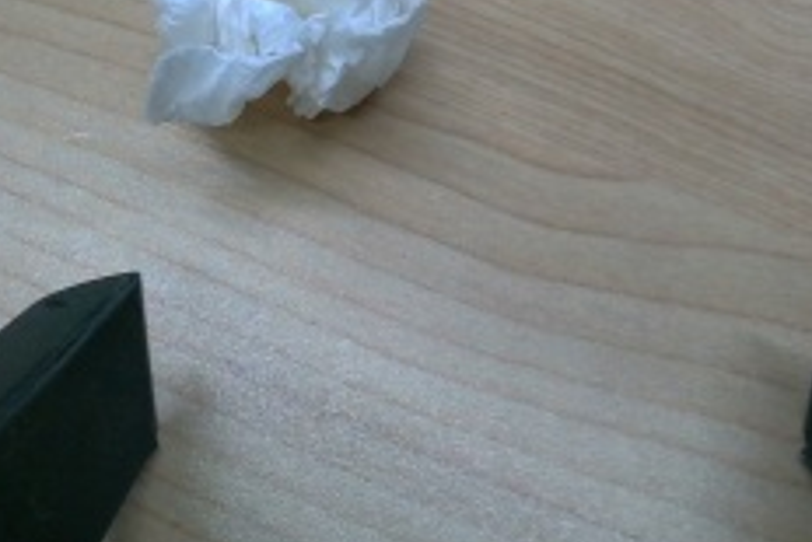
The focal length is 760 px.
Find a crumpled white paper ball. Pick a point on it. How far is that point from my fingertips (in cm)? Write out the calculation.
Where the fingertips would meet: at (471, 302), depth ≈ 11.2 cm
Crumpled white paper ball: at (281, 5), depth ≈ 10.4 cm
Ahead = object depth - fingertip depth = 10.4 - 11.2 = -0.8 cm
Right of the fingertips ≈ -2.7 cm
Down from the fingertips ≈ -4.1 cm
Total distance = √(ahead² + right² + down²) = √((-0.8)² + (-2.7)² + (-4.1)²) = 5.0 cm
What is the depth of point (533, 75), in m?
0.127
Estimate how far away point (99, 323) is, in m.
0.074
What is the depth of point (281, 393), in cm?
10.4
